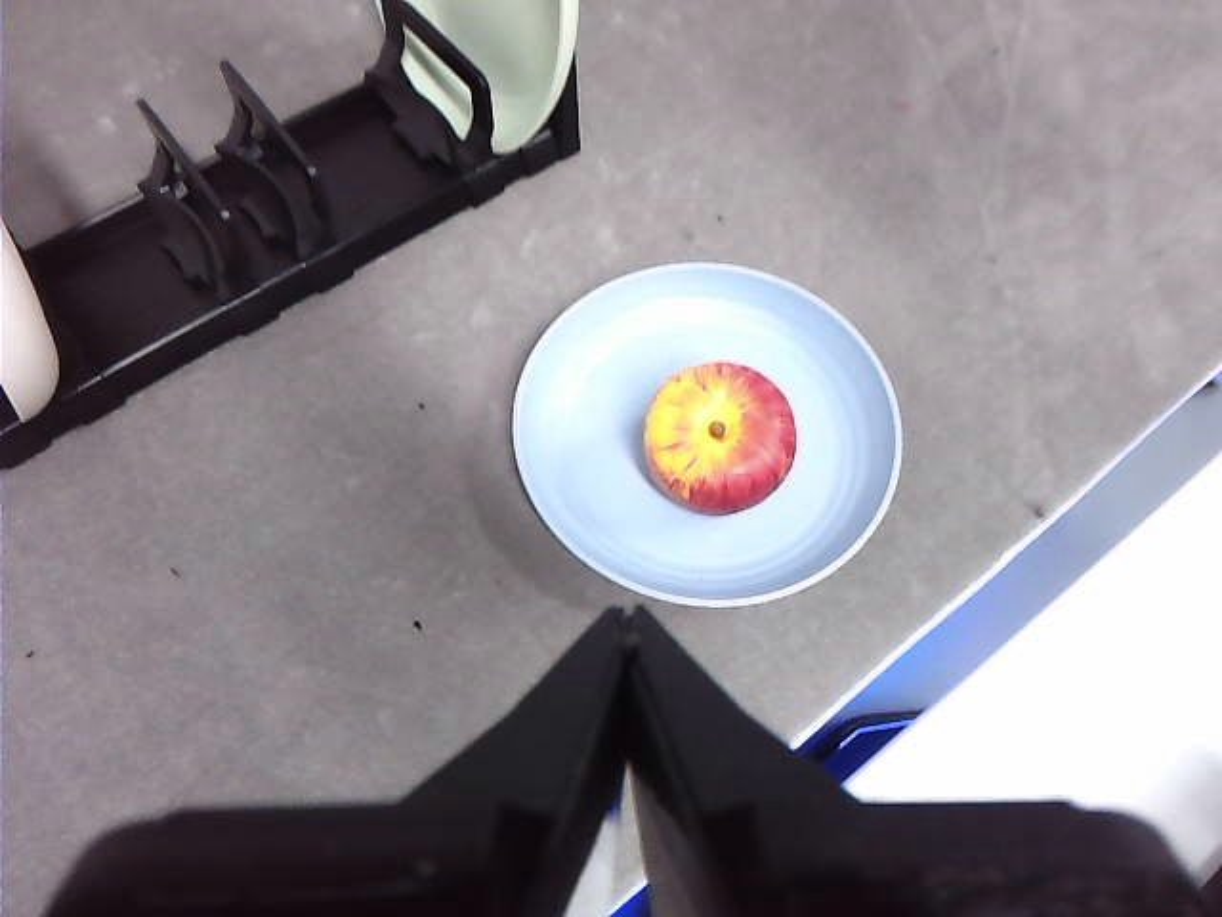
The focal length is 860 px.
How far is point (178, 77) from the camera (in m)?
0.58
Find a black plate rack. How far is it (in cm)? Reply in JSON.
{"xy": [231, 237], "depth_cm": 45.3}
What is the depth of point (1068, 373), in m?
0.48
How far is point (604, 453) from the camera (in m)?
0.45
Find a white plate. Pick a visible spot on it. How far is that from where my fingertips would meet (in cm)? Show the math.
Where the fingertips would meet: pixel (632, 668), depth ≈ 12.3 cm
White plate: pixel (663, 319), depth ≈ 48.4 cm
Ahead = object depth - fingertip depth = 48.4 - 12.3 = 36.1 cm
Right of the fingertips ≈ 2.0 cm
Down from the fingertips ≈ -10.8 cm
Straight-line distance = sqrt(ahead^2 + right^2 + down^2) = sqrt(36.1^2 + 2.0^2 + (-10.8)^2) = 37.7 cm
